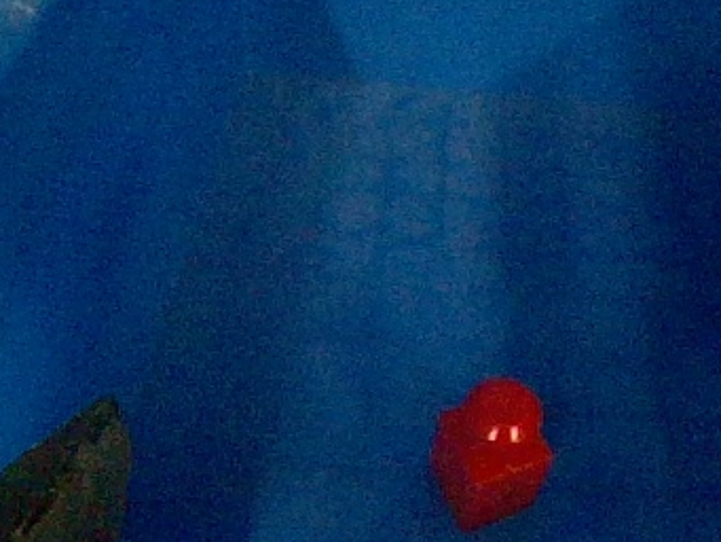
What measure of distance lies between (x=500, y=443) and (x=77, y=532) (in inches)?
8.43

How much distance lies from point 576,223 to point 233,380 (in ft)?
0.647

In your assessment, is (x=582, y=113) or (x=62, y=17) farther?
(x=582, y=113)

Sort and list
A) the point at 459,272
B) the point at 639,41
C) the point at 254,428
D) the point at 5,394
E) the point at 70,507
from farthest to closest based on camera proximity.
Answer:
the point at 639,41, the point at 459,272, the point at 254,428, the point at 5,394, the point at 70,507

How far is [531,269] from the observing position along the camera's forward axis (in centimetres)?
41.2

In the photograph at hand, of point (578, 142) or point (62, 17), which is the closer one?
point (62, 17)

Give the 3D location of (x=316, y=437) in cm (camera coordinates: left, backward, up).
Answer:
(1.7, -34.1, -6.6)

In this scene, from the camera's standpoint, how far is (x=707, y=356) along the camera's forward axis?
14.86 inches

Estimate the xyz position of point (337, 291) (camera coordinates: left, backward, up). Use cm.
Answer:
(1.1, -39.6, -0.9)

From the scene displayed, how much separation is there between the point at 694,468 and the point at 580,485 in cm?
5.0

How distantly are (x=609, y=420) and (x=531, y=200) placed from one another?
0.456 ft

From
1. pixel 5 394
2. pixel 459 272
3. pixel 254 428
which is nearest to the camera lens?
pixel 5 394

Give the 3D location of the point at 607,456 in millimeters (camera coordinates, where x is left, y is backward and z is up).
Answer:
(-100, -339, -75)

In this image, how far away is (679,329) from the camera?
0.389m

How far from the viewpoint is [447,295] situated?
1.301 feet

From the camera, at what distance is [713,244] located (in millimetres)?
428

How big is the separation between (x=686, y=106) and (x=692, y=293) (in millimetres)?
152

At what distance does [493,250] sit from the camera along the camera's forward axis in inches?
16.48

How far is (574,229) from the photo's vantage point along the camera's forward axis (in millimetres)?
434

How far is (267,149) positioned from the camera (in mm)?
461

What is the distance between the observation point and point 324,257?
0.411 m

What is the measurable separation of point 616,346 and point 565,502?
0.288ft

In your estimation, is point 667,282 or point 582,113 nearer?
point 667,282
